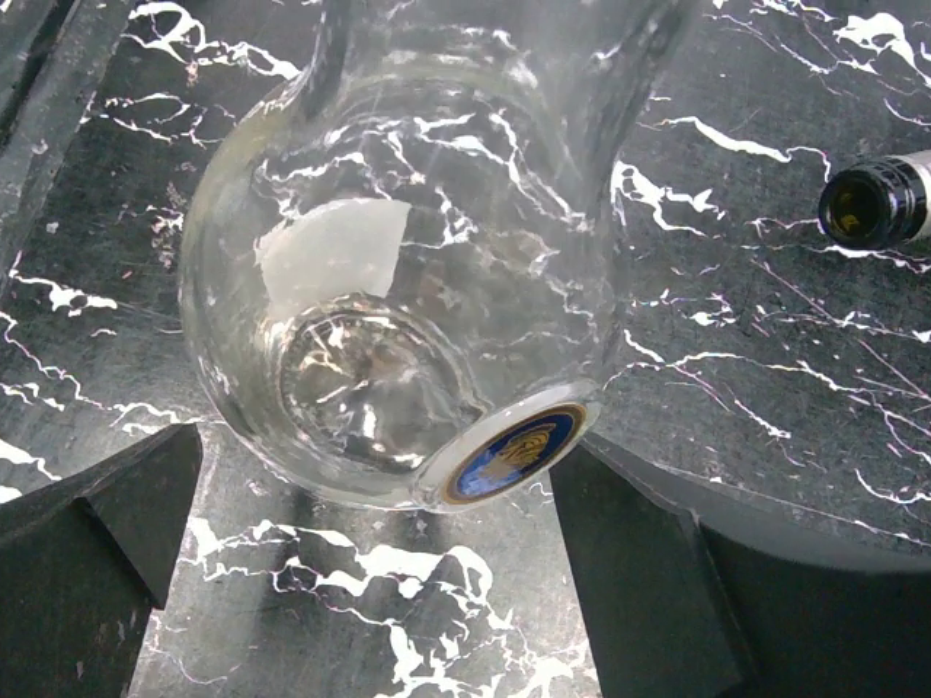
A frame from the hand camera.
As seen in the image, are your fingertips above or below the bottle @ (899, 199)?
Below.
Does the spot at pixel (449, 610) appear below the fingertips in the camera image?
Yes.
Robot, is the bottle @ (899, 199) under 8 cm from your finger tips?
No.
